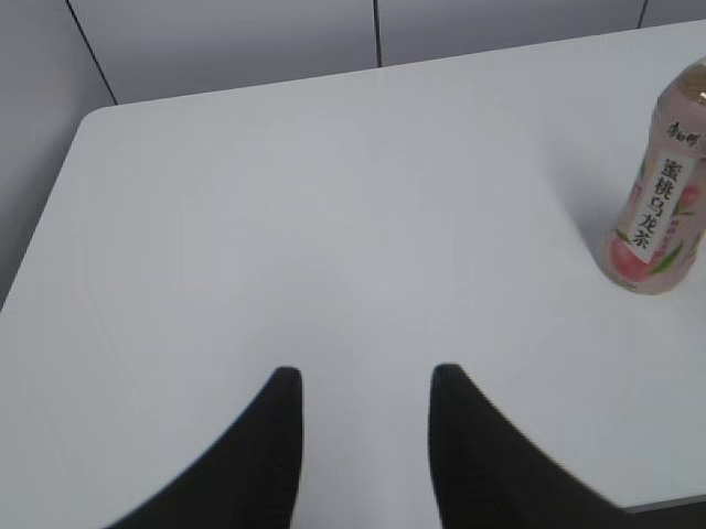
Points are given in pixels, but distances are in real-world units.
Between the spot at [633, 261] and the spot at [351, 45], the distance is 53.1 cm.
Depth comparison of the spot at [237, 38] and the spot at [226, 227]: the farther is the spot at [237, 38].
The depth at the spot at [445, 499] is 10.5 cm.
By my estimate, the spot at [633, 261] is 41.5 cm from the camera.
